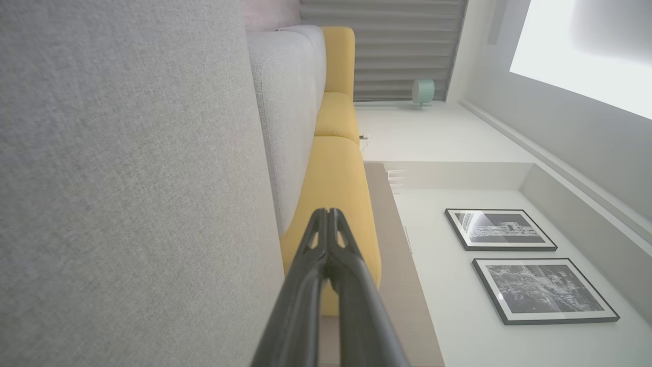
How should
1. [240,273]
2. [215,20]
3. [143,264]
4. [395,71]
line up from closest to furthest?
[143,264]
[215,20]
[240,273]
[395,71]

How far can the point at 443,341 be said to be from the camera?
1117 millimetres

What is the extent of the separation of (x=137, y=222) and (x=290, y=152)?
1.970ft

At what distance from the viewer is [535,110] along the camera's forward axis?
2330mm

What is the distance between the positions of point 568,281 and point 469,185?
1.028 metres

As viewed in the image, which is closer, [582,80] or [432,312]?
[432,312]

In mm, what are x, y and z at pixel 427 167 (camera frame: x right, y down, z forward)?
(866, -227, 2116)

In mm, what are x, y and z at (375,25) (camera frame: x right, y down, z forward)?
(641, -2185, 3162)

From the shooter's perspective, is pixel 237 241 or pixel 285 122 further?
pixel 285 122

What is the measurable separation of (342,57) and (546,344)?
2775mm

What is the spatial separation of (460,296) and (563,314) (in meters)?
0.487

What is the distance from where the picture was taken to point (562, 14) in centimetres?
196.5

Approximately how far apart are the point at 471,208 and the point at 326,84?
1905 millimetres

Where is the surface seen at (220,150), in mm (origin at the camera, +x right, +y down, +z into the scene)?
(-110, -46, 260)

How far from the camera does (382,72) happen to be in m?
3.488

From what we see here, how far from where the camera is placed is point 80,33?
117 millimetres

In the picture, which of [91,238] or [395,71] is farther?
[395,71]

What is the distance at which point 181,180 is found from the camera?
0.198m

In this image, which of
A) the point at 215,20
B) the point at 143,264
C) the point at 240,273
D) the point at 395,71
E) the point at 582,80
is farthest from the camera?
the point at 395,71

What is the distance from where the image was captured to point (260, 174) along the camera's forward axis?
0.395 metres

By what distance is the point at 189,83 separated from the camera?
207 mm

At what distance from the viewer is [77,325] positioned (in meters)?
0.123

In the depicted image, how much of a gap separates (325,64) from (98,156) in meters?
2.627
